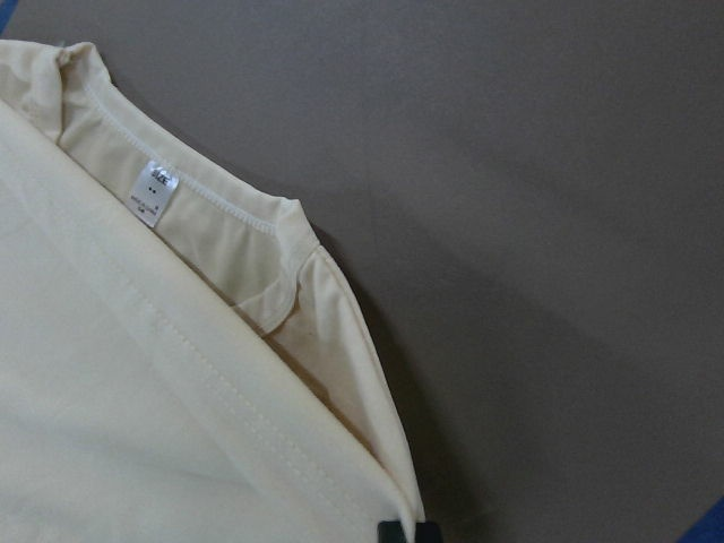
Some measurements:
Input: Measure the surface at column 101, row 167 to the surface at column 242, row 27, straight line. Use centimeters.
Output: ~9.5 centimeters
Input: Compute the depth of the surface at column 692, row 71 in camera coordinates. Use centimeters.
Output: It's 17.9 centimeters away.
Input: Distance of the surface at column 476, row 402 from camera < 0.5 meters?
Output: Yes
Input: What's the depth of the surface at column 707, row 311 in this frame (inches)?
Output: Its depth is about 6.9 inches.
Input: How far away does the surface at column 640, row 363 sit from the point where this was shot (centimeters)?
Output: 18.2 centimeters.
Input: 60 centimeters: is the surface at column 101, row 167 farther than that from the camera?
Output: No
